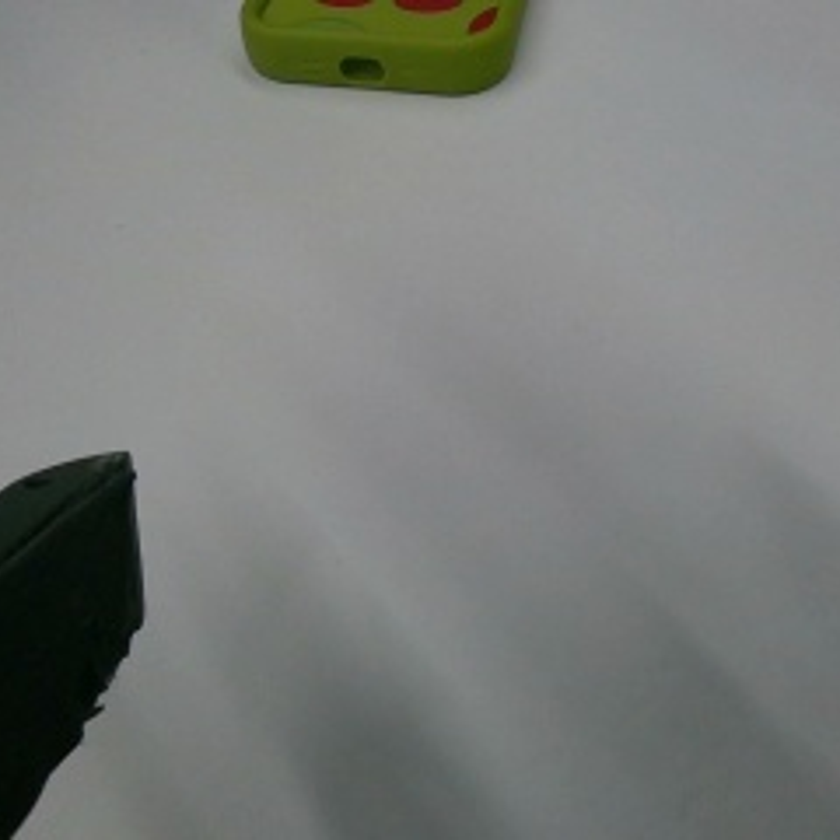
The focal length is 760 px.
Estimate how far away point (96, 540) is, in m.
0.077
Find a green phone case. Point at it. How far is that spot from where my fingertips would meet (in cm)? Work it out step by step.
Where the fingertips would meet: at (493, 478), depth ≈ 11.2 cm
Green phone case: at (390, 43), depth ≈ 19.5 cm
Ahead = object depth − fingertip depth = 19.5 − 11.2 = 8.3 cm
Right of the fingertips ≈ -2.0 cm
Down from the fingertips ≈ -10.6 cm
Straight-line distance = √(ahead² + right² + down²) = √(8.3² + (-2.0)² + (-10.6)²) = 13.6 cm
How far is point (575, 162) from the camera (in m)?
0.184
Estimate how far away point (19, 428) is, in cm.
15.2
